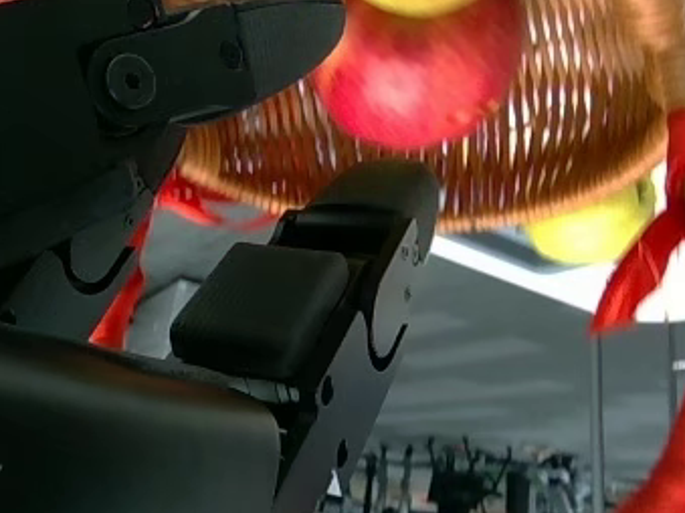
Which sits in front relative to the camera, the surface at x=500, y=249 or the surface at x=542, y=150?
the surface at x=542, y=150
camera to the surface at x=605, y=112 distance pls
25 cm
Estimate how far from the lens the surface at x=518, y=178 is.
28 cm
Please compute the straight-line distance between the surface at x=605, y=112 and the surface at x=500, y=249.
29 cm
